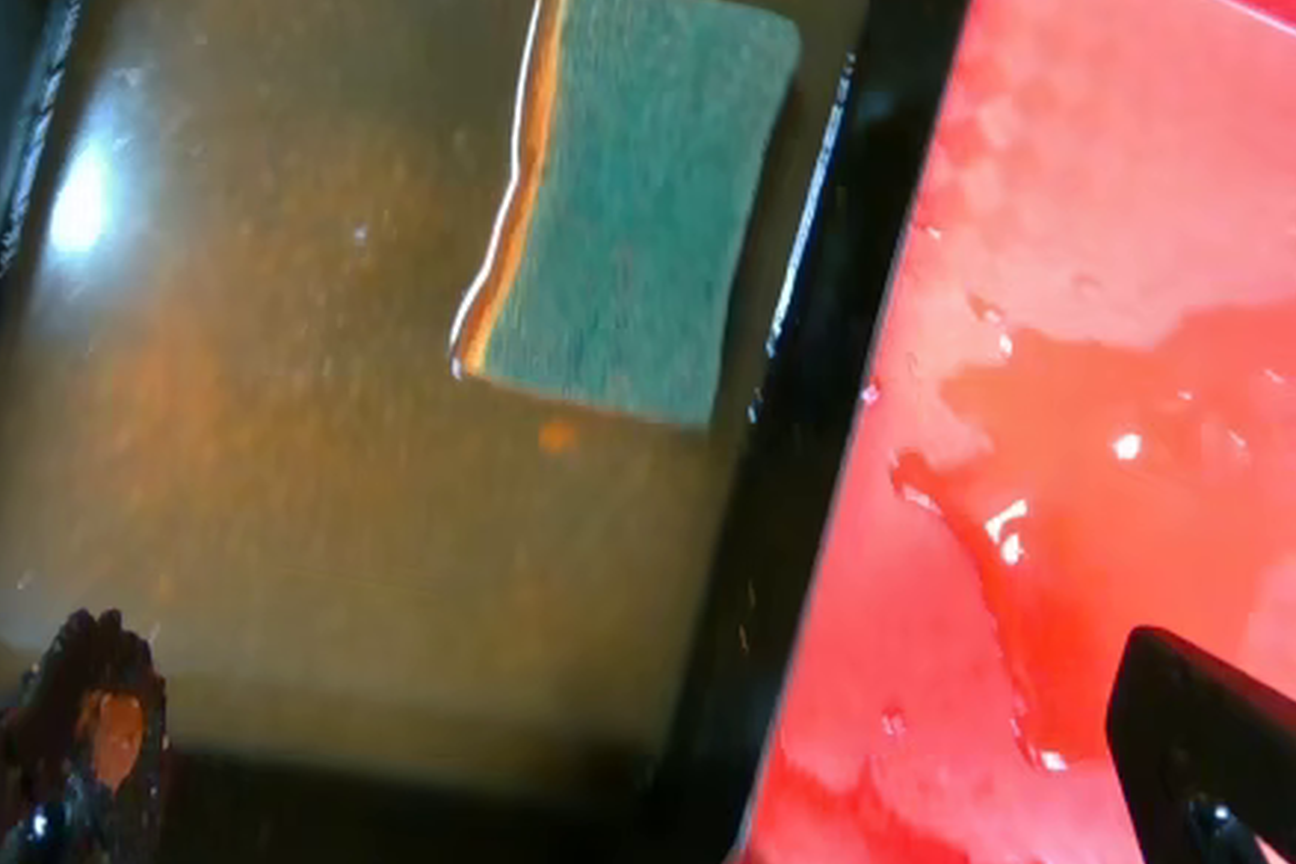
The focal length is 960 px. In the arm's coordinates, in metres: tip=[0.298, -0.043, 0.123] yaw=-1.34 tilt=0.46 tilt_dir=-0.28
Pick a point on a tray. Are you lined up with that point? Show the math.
Tray: at (202, 164)
Where the gripper would land: (495, 453)
Error right in the picture ≈ -0.062 m
Error up in the picture ≈ 0.065 m
Picture right, in the arm's axes = (cos(yaw), sin(yaw)) = (cos(-1.34), sin(-1.34)) = (0.229, -0.973)
Picture up, in the arm's axes = (-sin(yaw), cos(yaw)) = (0.973, 0.229)
Move = error right × picture right + error up × picture up = -0.062 × (0.229, -0.973) + 0.065 × (0.973, 0.229) = (0.049, 0.075) m
Target = tip + move = (0.298, -0.043) + (0.049, 0.075) = (0.347, 0.032) m
Distance to move = √(0.049² + 0.075²) = 0.090 m
Lined up (within 0.02 m)? 0.090 ≥ 0.02, so no
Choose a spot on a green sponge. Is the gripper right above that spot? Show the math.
Green sponge: at (655, 63)
Where the gripper would land: (495, 453)
Error right in the picture ≈ 0.030 m
Error up in the picture ≈ 0.085 m
Picture right, in the arm's axes = (cos(yaw), sin(yaw)) = (cos(-1.34), sin(-1.34)) = (0.229, -0.973)
Picture up, in the arm's axes = (-sin(yaw), cos(yaw)) = (0.973, 0.229)
Move = error right × picture right + error up × picture up = 0.030 × (0.229, -0.973) + 0.085 × (0.973, 0.229) = (0.090, -0.010) m
Target = tip + move = (0.298, -0.043) + (0.090, -0.010) = (0.388, -0.053) m
Distance to move = √(0.090² + (-0.010)²) = 0.091 m
Lined up (within 0.02 m)? 0.091 ≥ 0.02, so no
